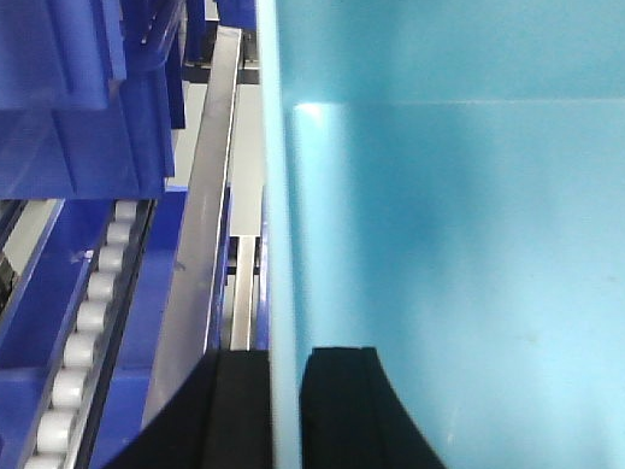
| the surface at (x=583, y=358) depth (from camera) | 0.205 m |
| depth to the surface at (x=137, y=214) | 0.618 m |
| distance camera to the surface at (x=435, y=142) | 0.228 m |
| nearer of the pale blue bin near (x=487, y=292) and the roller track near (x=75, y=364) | the pale blue bin |
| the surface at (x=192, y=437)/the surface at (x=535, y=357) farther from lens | the surface at (x=535, y=357) |
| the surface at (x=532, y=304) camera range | 0.206 m |
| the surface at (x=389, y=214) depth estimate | 0.215 m |
